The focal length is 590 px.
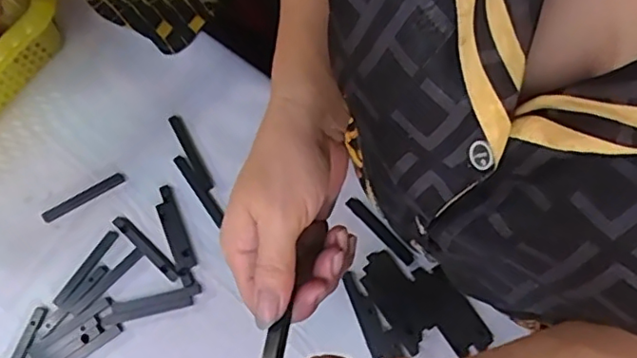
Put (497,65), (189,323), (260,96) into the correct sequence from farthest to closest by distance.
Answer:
(260,96) > (189,323) > (497,65)

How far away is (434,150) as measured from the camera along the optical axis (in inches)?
10.62

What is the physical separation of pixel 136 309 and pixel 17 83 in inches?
9.17

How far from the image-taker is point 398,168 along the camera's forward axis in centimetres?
28.7

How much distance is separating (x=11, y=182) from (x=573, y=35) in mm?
479

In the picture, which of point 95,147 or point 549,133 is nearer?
point 549,133

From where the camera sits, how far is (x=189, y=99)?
0.54 metres

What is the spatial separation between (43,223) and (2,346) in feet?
0.35

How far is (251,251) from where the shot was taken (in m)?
0.31

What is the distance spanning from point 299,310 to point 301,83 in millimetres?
121

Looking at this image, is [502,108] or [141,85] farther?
[141,85]

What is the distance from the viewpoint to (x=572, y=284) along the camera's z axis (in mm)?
264

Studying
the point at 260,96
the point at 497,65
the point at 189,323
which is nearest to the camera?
the point at 497,65

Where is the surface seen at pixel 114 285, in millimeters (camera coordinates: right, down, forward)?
(-175, 91, 508)

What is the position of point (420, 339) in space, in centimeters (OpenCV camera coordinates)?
(8.5, 13.3, 49.4)

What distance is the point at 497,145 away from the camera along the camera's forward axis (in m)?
0.25

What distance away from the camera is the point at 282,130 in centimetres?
31.1

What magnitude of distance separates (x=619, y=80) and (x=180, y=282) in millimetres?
393

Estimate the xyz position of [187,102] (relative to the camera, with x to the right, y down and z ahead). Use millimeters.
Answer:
(-120, -71, 540)

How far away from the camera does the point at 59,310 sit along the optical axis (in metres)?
0.50

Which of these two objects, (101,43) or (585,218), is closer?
(585,218)

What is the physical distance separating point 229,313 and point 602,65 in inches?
14.34

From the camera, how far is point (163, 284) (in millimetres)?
507
